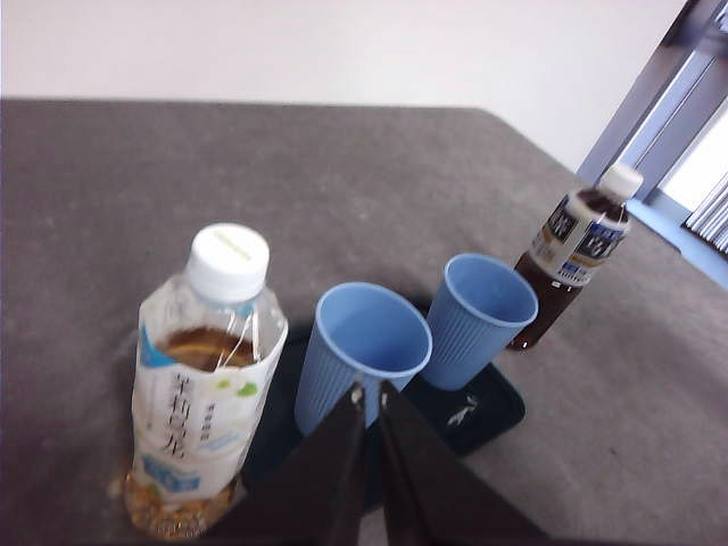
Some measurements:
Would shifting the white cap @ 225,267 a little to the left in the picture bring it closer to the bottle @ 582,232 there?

No.

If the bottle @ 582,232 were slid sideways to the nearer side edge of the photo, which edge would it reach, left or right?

Right.

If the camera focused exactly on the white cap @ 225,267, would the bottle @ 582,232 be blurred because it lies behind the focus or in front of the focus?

Behind the focus.

